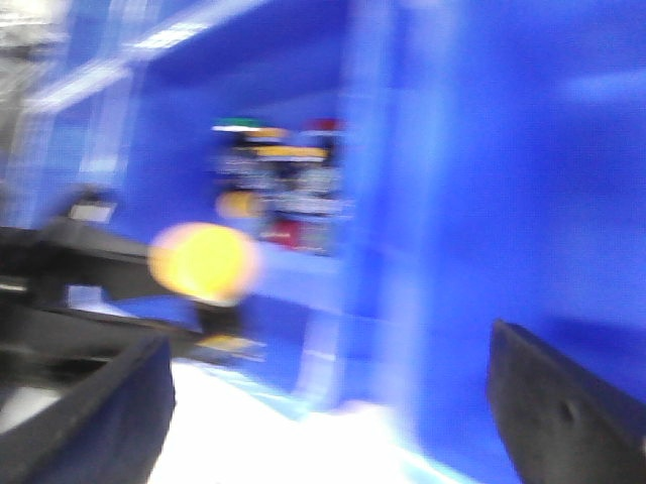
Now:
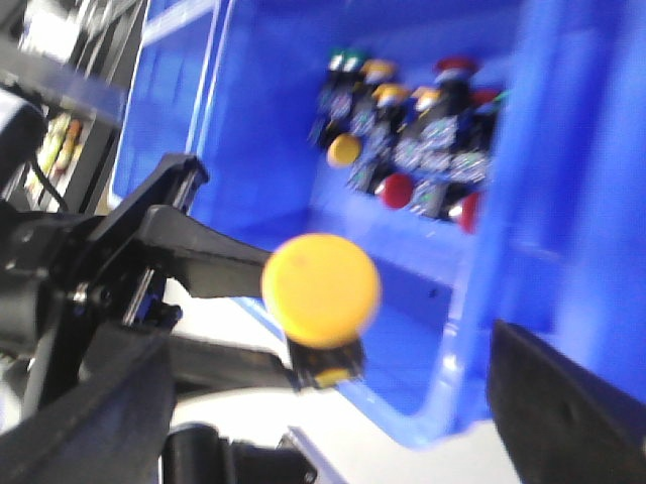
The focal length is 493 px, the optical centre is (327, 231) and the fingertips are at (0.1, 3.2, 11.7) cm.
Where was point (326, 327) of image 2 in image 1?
[221, 289]
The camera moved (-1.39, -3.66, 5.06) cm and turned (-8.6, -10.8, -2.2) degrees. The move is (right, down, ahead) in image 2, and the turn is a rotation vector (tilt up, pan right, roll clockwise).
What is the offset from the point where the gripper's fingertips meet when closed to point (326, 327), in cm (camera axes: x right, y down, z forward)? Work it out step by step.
In image 1: (221, 289)
Lens distortion: small
Corrected for the turn = (221, 289) rotated by (8.6, 10.8, 2.2) degrees = (315, 212)
Disparity in y = 212 − 327 = -115 px
Pixels from centre = 212 − 231 = -19 px
Depth = (focal length × move down − pixels from centre × move ahead) / disparity = (493 × (-3.66) − (-19) × 5.06) / (-115) = (-1804.38 − (-96.14)) / (-115) = -1708.24 / (-115) = 14.9 cm
Right of the camera = (x − centre x) × depth / focal length = (326 − 327) × 14.9 / 493 = 0.0 cm
Down from the camera = (y − centre y) × depth / focal length = (327 − 231) × 14.9 / 493 = 2.9 cm
From the fingertips = (right, down, depth) − fingertips = (0.0, 2.9, 14.9) − (0.1, 3.2, 11.7) = (-0.1, -0.3, 3.2) cm
Between the fingers? no
